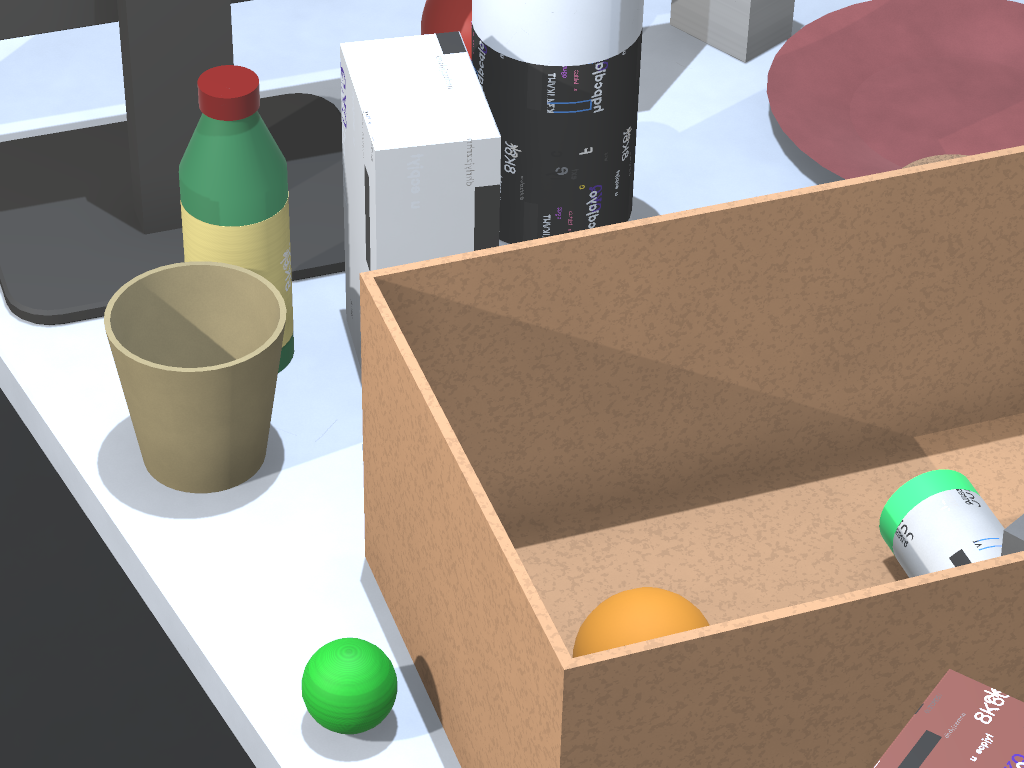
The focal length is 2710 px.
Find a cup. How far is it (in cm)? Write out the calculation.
Location: (203, 405)
Edge pixels: (195, 261), (195, 492)
Apparent size = 492 - 261 = 231 px
Physical size ~ 11.4 cm
Depth = focal length * physical size / apparent size = 2710 * 11.4 / 231 = 133.7 cm
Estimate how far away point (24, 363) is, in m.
1.415
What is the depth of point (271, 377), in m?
1.311
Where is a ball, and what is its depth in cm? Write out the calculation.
Location: (349, 686)
Edge pixels: (349, 638), (349, 734)
Apparent size = 734 - 638 = 96 px
Physical size ~ 4.2 cm
Depth = focal length * physical size / apparent size = 2710 * 4.2 / 96 = 118.6 cm
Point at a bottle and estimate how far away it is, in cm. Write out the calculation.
Location: (237, 187)
Edge pixels: (182, 222), (288, 217)
Apparent size = sqrt((288 - 182)**2 + (222 - 217)**2) = 106 px
Physical size ~ 5.3 cm
Depth = focal length * physical size / apparent size = 2710 * 5.3 / 106 = 135.5 cm
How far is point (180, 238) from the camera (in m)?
1.487
